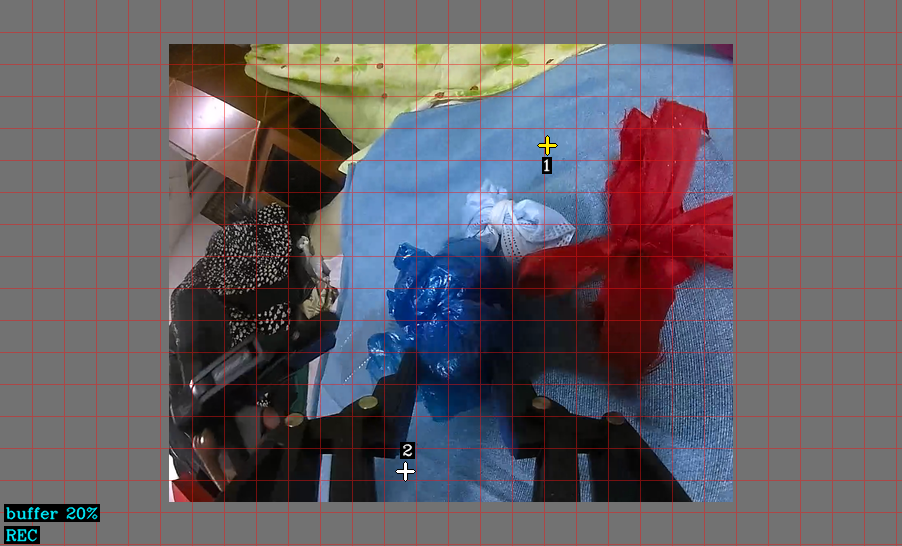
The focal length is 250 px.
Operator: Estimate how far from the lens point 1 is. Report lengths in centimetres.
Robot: In camera coordinates, point 1 has a depth of 19.5 centimetres.
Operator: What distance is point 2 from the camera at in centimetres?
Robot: The camera depth at point 2 is 14.3 centimetres.
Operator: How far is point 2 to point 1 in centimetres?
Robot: Point 1 lies at a distance from point 2 of about 29.6 centimetres.
